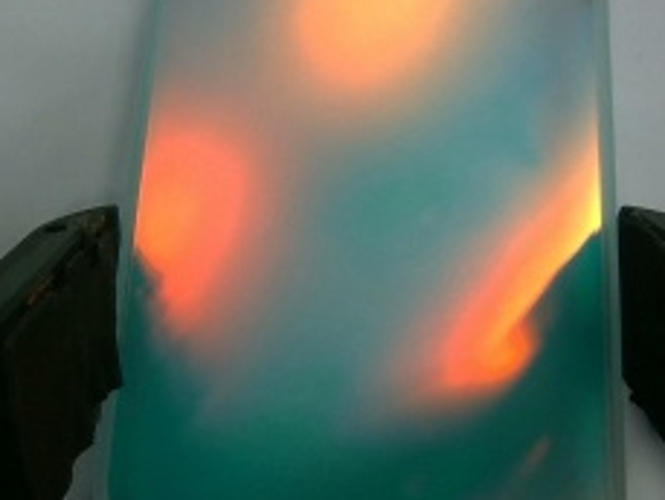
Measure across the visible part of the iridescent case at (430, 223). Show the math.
True span ≈ 6.4 cm
Edge pixels: (135, 223), (599, 223)
Span in the image = 599 - 135 = 464 px
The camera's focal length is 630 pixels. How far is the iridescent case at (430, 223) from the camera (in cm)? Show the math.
Depth = focal length × true span / span in the image = 630 × 6.4 / 464 = 8.7 cm
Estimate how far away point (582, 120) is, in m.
0.09
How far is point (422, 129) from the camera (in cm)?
8.9
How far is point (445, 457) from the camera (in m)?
0.08
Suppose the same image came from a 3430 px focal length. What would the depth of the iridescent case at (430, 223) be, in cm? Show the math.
Depth = focal length × true span / span in the image = 3430 × 6.4 / 464 = 47.3 cm
